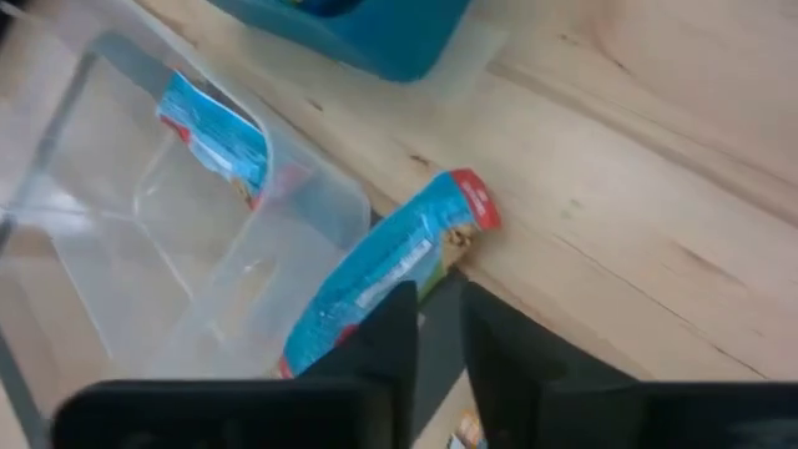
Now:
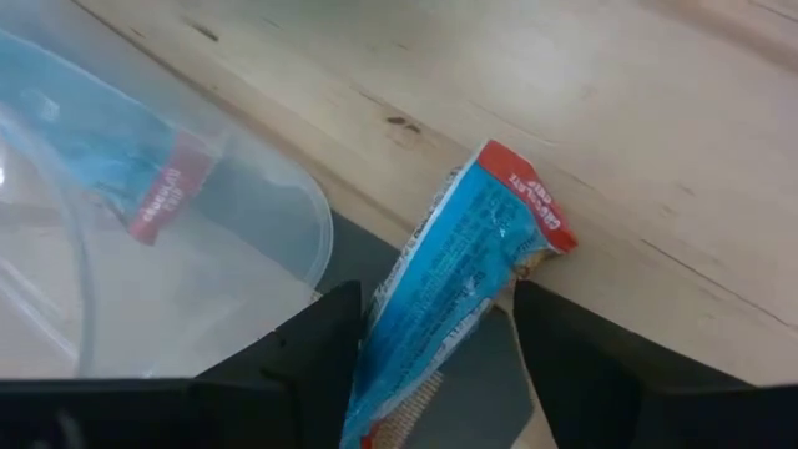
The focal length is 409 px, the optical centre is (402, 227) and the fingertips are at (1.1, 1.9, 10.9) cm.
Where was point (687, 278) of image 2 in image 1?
[577, 257]
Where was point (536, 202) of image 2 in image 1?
[476, 200]
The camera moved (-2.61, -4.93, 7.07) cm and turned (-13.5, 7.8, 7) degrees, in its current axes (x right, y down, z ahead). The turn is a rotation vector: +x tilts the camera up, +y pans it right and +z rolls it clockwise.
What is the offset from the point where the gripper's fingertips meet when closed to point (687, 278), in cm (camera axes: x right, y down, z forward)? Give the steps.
Same point in image 1: (577, 257)
Lens distortion: small
With the camera's turn undone = (577, 257) rotated by (13.5, -7.8, -7) degrees = (513, 143)
Disparity in x = 513 − 687 = -174 px
Pixels from centre = 513 − 402 = 111 px
Depth = (focal length × move right − pixels from centre × move ahead) / disparity = (409 × (-2.61) − 111 × 7.07) / (-174) = (-1067.49 − 784.77) / (-174) = -1852.26 / (-174) = 10.6 cm
Right of the camera ≈ 7.5 cm
Down from the camera ≈ 1.4 cm
Offset = (right, down, depth) − fingertips = (7.5, 1.4, 10.6) − (1.1, 1.9, 10.9) = (6.4, -0.5, -0.3) cm
Between the fingers? no
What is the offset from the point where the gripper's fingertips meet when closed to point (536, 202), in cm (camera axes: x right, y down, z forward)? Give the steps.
Same point in image 1: (476, 200)
Lens distortion: small
With the camera's turn undone = (476, 200) rotated by (13.5, -7.8, -7) degrees = (412, 95)
Disparity in x = 412 − 536 = -124 px
Pixels from centre = 412 − 402 = 10 px
Depth = (focal length × move right − pixels from centre × move ahead) / disparity = (409 × (-2.61) − 10 × 7.07) / (-124) = (-1067.49 − 70.7) / (-124) = -1138.19 / (-124) = 9.2 cm
Right of the camera = (x − centre x) × depth / focal length = (536 − 402) × 9.2 / 409 = 3.0 cm
Down from the camera = (y − centre y) × depth / focal length = (202 − 227) × 9.2 / 409 = -0.6 cm
Offset = (right, down, depth) − fingertips = (3.0, -0.6, 9.2) − (1.1, 1.9, 10.9) = (1.9, -2.5, -1.7) cm
Between the fingers? no
